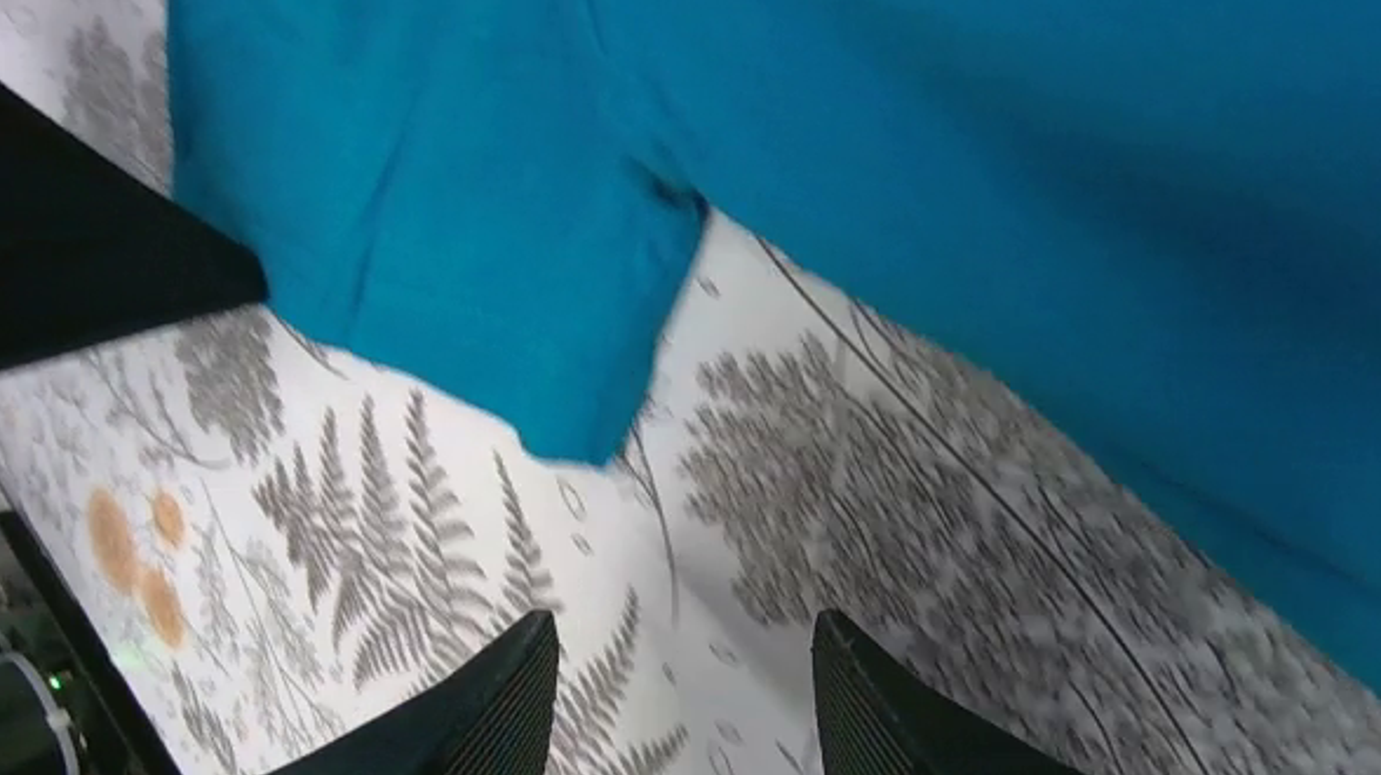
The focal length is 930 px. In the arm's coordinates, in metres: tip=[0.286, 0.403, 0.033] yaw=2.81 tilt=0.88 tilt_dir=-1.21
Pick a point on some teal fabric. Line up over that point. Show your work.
Teal fabric: pixel (1126, 167)
Spot straight below the gripper: (743, 603)
Error right in the image ≈ 0.057 m
Error up in the image ≈ 0.067 m
Image right, in the arm's axes = (cos(yaw), sin(yaw)) = (cos(2.81), sin(2.81)) = (-0.946, 0.326)
Image up, in the arm's axes = (-sin(yaw), cos(yaw)) = (-0.326, -0.946)
Move = error right × image right + error up × image up = 0.057 × (-0.946, 0.326) + 0.067 × (-0.326, -0.946) = (-0.076, -0.045) m
New position = tip + move = (0.286, 0.403) + (-0.076, -0.045) = (0.210, 0.358) m
Distance to move = √((-0.076)² + (-0.045)²) = 0.088 m
Lined up before the move (within 0.02 m)? 0.088 ≥ 0.02, so no
